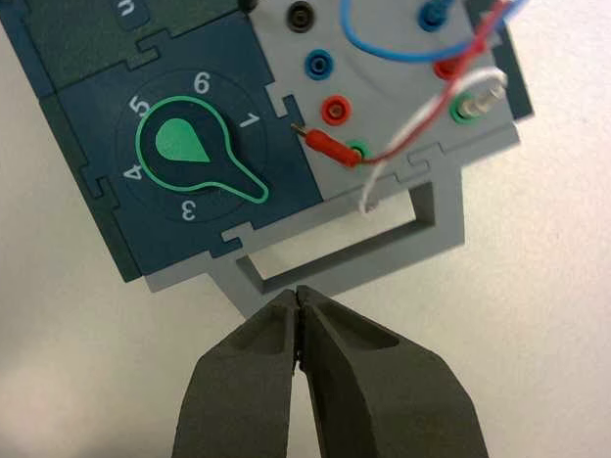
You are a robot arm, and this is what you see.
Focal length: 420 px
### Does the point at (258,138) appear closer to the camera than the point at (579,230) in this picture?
Yes

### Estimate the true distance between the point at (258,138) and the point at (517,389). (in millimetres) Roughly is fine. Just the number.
273

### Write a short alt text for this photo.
A robot gripper hovers near a task board with a numbered dial, coloured sockets and cables.

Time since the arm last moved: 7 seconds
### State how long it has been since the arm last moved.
7 seconds

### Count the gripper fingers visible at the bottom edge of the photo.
Two

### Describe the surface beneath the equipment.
It is a plain, smooth, off-white surface.

